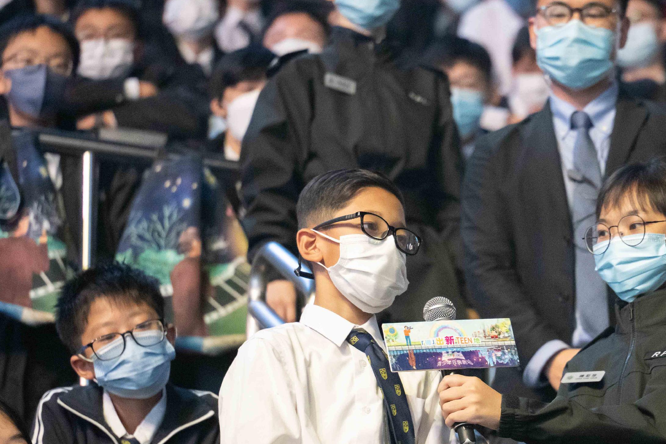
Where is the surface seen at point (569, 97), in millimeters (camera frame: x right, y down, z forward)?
(787, -414, 4893)

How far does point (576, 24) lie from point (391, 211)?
1.48 m

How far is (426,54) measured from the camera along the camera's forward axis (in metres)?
7.57

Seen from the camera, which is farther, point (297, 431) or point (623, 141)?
point (623, 141)

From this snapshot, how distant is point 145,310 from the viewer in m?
4.45

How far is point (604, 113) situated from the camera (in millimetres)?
4822

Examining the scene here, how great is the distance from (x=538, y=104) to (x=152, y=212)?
317 cm

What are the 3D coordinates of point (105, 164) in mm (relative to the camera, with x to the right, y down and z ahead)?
(-903, -227, 5945)

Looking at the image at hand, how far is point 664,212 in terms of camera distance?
3.76 meters

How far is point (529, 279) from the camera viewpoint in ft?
15.0

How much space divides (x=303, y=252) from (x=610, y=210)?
32.6 inches

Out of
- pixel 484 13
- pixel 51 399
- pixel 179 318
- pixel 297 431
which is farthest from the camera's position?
pixel 484 13

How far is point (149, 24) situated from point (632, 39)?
2652 millimetres

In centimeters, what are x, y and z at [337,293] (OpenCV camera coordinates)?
(1, 17, 362)

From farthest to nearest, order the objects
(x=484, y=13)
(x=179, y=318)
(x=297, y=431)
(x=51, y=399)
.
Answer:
1. (x=484, y=13)
2. (x=179, y=318)
3. (x=51, y=399)
4. (x=297, y=431)

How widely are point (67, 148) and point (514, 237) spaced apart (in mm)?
1809

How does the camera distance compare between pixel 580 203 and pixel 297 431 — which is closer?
pixel 297 431

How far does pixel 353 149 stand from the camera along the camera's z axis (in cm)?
518

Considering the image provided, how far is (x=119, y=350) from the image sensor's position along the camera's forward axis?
4355mm

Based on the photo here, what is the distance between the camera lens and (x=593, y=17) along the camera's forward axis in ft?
15.9

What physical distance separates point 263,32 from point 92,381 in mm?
3787

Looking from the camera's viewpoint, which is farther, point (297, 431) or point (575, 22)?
point (575, 22)

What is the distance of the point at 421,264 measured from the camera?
16.2 ft
